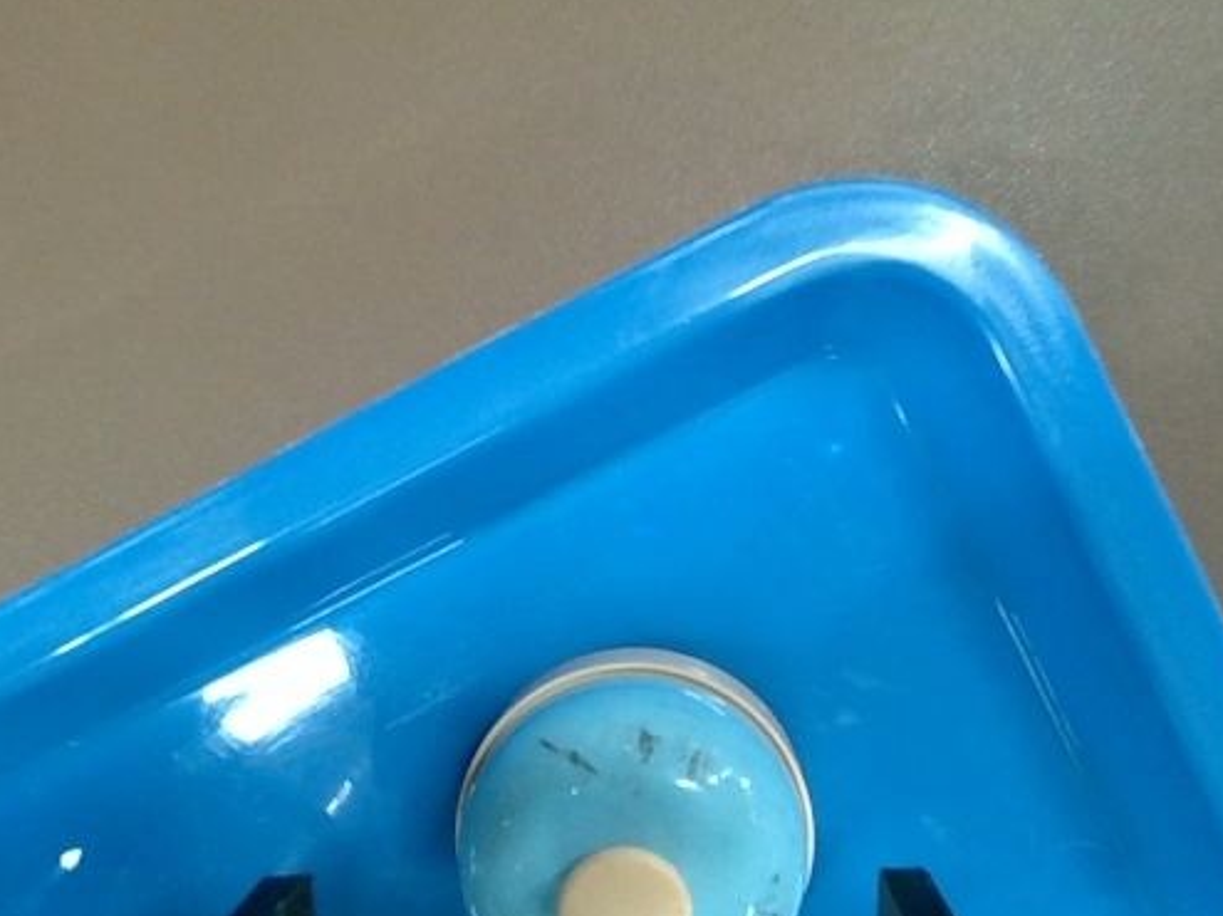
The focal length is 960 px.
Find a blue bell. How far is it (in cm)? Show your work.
Location: (632, 875)
Opposite edges: (456, 840), (813, 840)
Size in the image = 813 - 456 = 357 px
Real size ≈ 5.9 cm
Distance = focal length * real size / size in the image = 960 * 5.9 / 357 = 15.9 cm
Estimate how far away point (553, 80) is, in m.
0.18
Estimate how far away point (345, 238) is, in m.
0.18
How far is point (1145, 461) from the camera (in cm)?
14.9
